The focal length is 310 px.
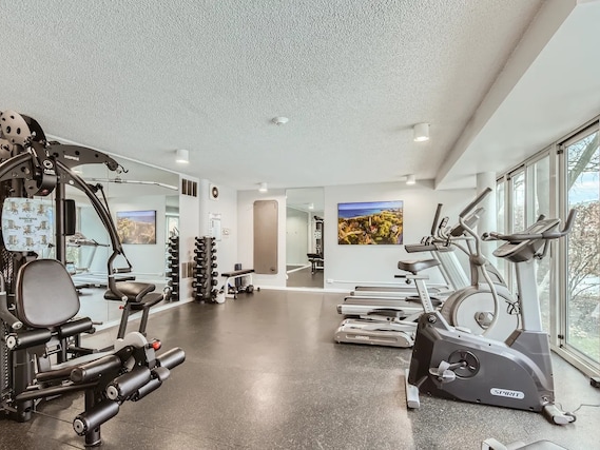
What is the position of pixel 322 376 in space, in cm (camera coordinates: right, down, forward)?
(20, 137, 281)

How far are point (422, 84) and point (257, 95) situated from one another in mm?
1295

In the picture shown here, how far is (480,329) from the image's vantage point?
9.82 ft

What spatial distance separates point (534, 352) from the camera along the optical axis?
228cm

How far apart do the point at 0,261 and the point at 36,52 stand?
1483 millimetres

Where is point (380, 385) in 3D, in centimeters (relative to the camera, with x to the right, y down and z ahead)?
(68, 137, 266)

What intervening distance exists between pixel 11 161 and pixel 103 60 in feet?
2.79

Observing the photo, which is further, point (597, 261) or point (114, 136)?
point (114, 136)

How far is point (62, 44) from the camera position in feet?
6.08

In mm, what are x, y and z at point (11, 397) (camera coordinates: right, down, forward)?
(-2041, 1221, 2163)

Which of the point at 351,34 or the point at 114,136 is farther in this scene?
the point at 114,136

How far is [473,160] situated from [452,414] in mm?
3082

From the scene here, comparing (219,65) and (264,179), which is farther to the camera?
(264,179)

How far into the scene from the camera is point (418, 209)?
22.1 feet

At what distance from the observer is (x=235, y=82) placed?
233cm

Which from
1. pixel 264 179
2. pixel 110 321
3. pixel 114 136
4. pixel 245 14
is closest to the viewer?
pixel 245 14

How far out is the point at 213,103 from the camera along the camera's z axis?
271cm

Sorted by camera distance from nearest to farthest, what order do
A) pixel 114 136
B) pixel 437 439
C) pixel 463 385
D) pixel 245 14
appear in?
pixel 245 14
pixel 437 439
pixel 463 385
pixel 114 136

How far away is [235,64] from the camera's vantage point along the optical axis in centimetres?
209

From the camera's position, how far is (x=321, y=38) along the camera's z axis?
71.7 inches

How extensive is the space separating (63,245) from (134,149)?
2215 mm

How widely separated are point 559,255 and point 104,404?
163 inches

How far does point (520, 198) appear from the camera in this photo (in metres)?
4.61
